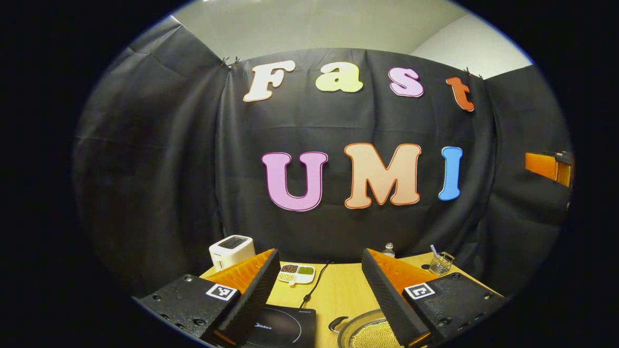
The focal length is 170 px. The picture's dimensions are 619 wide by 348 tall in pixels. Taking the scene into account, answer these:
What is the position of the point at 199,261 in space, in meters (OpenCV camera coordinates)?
(-0.564, 0.496, 0.612)

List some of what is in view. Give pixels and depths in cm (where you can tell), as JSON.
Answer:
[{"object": "wooden counter", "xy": [342, 289], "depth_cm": 48.3}, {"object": "white toaster", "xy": [232, 251], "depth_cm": 54.0}, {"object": "black induction cooktop", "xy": [284, 330]}, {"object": "clear holder", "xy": [440, 262]}, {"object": "black cable", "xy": [313, 284]}, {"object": "pot", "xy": [371, 339]}]

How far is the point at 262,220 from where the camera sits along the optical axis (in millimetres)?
781

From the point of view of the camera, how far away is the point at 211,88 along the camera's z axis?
752mm

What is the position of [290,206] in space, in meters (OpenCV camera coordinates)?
(-0.087, 0.165, 0.749)

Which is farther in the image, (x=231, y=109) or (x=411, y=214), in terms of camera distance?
(x=231, y=109)

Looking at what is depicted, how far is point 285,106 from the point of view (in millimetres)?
743

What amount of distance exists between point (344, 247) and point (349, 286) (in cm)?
24.5

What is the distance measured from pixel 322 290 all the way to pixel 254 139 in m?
0.795

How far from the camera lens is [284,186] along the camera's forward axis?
0.752 metres

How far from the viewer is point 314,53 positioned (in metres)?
0.721

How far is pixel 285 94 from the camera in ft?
2.431

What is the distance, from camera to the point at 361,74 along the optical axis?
67.2 cm

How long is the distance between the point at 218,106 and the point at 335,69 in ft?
2.286

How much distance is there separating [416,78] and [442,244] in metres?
0.972

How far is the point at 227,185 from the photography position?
0.802m

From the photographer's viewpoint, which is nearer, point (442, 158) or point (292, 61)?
point (442, 158)
